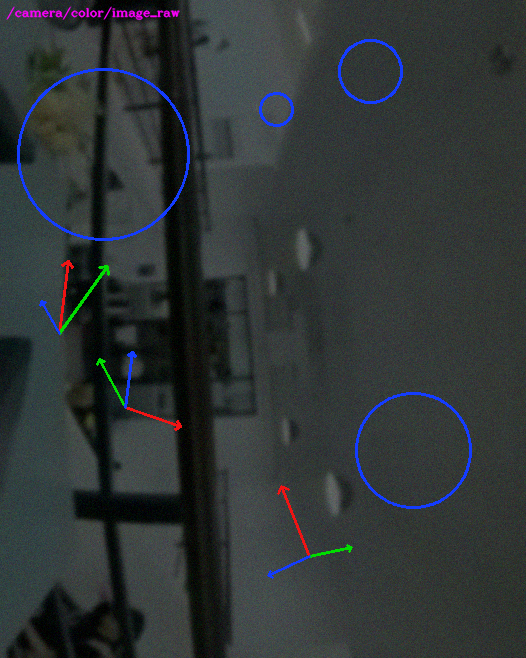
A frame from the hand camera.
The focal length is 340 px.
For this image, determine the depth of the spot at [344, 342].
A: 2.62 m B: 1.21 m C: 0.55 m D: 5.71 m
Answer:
D: 5.71 m
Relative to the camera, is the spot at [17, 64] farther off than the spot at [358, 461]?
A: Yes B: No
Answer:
B: No
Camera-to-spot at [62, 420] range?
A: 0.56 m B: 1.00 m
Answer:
A: 0.56 m
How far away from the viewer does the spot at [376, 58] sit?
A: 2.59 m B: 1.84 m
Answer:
A: 2.59 m
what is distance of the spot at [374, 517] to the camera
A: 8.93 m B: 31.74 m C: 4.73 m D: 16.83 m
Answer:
C: 4.73 m
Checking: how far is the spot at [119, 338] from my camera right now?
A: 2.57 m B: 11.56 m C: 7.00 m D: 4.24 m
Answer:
C: 7.00 m
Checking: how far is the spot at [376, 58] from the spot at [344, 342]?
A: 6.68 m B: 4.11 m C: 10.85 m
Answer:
B: 4.11 m
